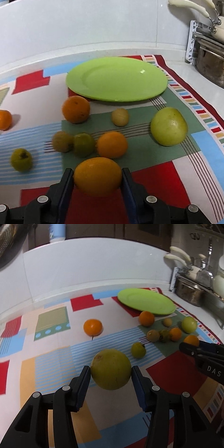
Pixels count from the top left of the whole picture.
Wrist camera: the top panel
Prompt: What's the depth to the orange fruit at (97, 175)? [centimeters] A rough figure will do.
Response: Its depth is about 10 centimeters.

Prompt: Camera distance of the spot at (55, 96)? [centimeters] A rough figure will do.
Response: The camera is 28 centimeters from the spot at (55, 96).

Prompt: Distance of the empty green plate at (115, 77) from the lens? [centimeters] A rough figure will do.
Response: I'd say 32 centimeters.

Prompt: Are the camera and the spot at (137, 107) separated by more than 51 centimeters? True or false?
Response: False

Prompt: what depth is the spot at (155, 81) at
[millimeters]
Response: About 297 millimeters from the camera.

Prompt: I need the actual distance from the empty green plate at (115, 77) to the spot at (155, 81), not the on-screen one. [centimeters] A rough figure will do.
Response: About 9 centimeters.

